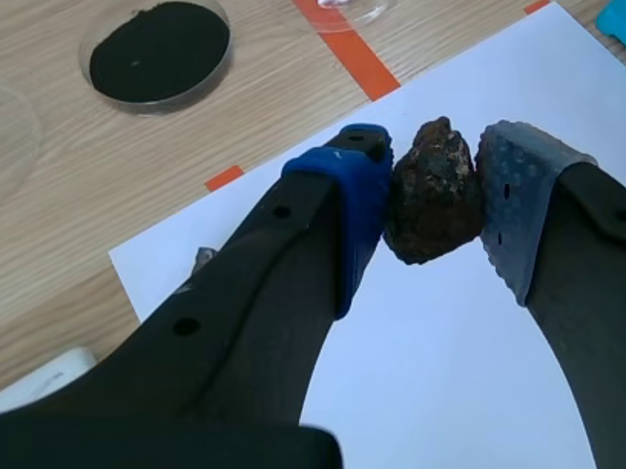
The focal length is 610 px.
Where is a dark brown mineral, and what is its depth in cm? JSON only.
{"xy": [434, 216], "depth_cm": 13.0}
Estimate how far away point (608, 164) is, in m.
0.321
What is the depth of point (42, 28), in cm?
37.3
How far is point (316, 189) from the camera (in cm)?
10.6
